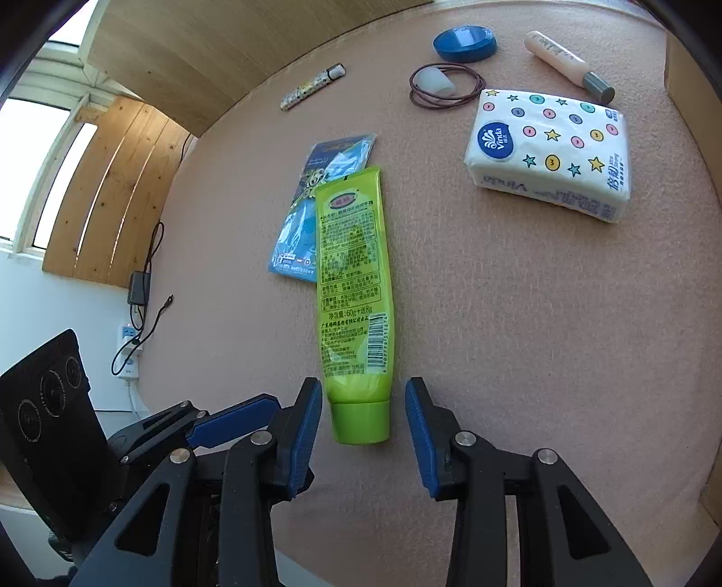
Prompt: Which way would a fan aimed from the white tissue pack at the lime green tube push the air, left or right as seen by the camera?
Response: Left

Prompt: Someone ordered these by distance from the lens, farthest first: the patterned lighter, then the white tissue pack. Is that correct or wrong?
Response: Correct

Prompt: If the lime green tube and the white tissue pack were slid sideways until both sat on one line of sight from the camera, which would be hidden behind the other, the white tissue pack or the lime green tube?
Response: The lime green tube

Prompt: With the camera held level facing south, which way from centre lies the white tissue pack, east or west?
Response: West

